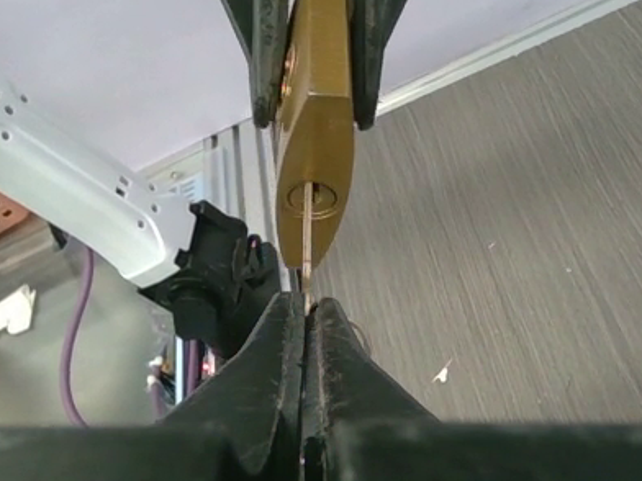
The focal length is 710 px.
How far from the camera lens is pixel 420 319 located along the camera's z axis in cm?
58.6

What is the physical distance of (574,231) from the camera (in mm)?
570

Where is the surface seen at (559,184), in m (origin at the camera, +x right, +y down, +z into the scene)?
(0.203, -0.049, 0.604)

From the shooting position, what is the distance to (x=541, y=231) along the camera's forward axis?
1.915ft

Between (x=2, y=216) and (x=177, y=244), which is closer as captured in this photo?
(x=177, y=244)

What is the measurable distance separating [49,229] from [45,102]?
0.551 ft

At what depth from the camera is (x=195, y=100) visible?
2.735 feet

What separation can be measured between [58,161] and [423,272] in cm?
31.1

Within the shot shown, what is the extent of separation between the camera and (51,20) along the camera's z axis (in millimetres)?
729

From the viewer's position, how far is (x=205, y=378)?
0.651 m

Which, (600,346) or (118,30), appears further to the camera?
(118,30)

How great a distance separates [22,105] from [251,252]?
245 mm

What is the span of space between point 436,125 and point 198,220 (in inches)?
11.07

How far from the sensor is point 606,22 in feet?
2.266

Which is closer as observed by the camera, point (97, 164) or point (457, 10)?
point (97, 164)

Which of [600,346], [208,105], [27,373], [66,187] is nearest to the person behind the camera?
[66,187]

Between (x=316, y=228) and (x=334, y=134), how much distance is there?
0.109 ft

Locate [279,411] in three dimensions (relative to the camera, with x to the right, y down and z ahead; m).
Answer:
(-0.005, 0.020, 0.084)

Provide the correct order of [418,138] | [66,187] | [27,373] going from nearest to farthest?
[66,187]
[418,138]
[27,373]

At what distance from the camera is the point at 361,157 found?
734 mm

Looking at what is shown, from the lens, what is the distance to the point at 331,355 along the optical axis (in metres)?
0.105

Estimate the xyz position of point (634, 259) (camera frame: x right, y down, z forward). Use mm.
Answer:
(236, 14, 532)

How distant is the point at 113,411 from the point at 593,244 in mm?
458
